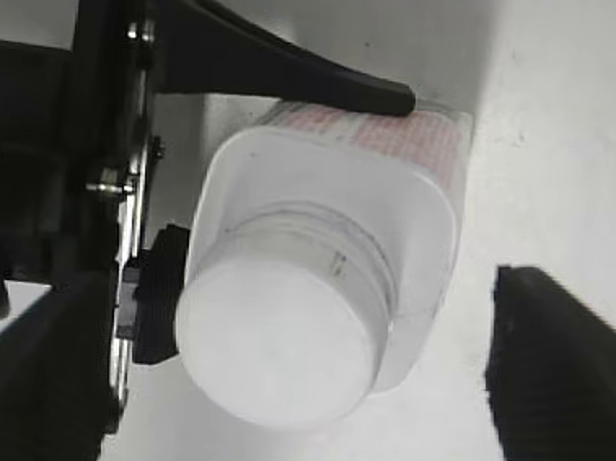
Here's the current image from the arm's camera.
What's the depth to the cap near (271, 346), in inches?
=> about 5.6 in
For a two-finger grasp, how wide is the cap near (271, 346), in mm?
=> about 38 mm
